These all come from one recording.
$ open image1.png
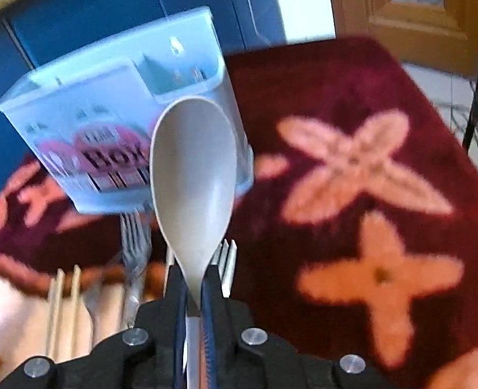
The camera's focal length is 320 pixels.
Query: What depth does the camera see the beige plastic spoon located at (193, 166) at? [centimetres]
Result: 11.9 cm
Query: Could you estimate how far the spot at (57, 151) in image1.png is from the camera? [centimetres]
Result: 23.8 cm
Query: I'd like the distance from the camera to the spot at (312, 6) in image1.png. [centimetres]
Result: 137.0 cm
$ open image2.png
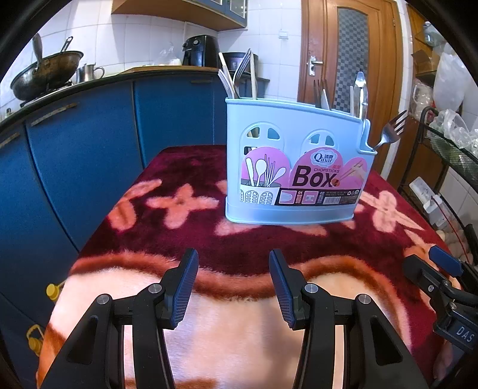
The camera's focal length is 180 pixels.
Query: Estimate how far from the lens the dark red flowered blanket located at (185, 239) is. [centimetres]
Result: 19.1 cm
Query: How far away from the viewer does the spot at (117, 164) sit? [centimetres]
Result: 52.2 cm
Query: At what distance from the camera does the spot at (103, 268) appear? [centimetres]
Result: 14.1 cm
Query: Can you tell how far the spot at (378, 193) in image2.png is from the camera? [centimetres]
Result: 29.8 cm
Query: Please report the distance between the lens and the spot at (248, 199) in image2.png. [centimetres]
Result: 20.7 cm
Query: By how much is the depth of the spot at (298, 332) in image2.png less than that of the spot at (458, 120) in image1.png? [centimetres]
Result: 91.9 cm
